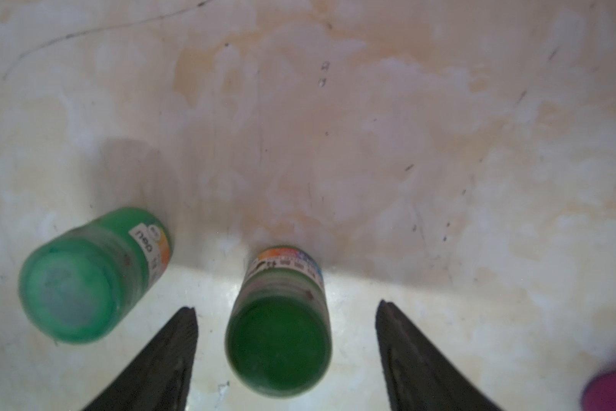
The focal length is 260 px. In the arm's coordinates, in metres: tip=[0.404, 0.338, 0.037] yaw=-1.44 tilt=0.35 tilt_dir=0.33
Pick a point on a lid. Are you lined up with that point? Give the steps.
Lid: pixel (277, 342)
Going straight down, the gripper lands at: (286, 319)
Error right in the image ≈ -0.001 m
Error up in the image ≈ 0.006 m (measured parallel to the ground, though from here the point appears below the landing spot)
Image right, in the arm's axes = (cos(yaw), sin(yaw)) = (cos(-1.44), sin(-1.44)) = (0.130, -0.991)
Image up, in the arm's axes = (-sin(yaw), cos(yaw)) = (0.991, 0.130)
Move = error right × image right + error up × image up = -0.001 × (0.130, -0.991) + 0.006 × (0.991, 0.130) = (0.006, 0.002) m
New position = tip + move = (0.404, 0.338) + (0.006, 0.002) = (0.410, 0.340) m
Distance to move = √(0.006² + 0.002²) = 0.006 m
Lined up (within 0.02 m)? 0.006 < 0.02, so yes
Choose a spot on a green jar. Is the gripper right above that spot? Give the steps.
Green jar: pixel (88, 275)
Going straight down, the gripper lands at: (286, 319)
Error right in the image ≈ -0.058 m
Error up in the image ≈ 0.024 m
Image right, in the arm's axes = (cos(yaw), sin(yaw)) = (cos(-1.44), sin(-1.44)) = (0.130, -0.991)
Image up, in the arm's axes = (-sin(yaw), cos(yaw)) = (0.991, 0.130)
Move = error right × image right + error up × image up = -0.058 × (0.130, -0.991) + 0.024 × (0.991, 0.130) = (0.016, 0.061) m
New position = tip + move = (0.404, 0.338) + (0.016, 0.061) = (0.420, 0.399) m
Distance to move = √(0.016² + 0.061²) = 0.063 m
Lined up (within 0.02 m)? 0.063 ≥ 0.02, so no
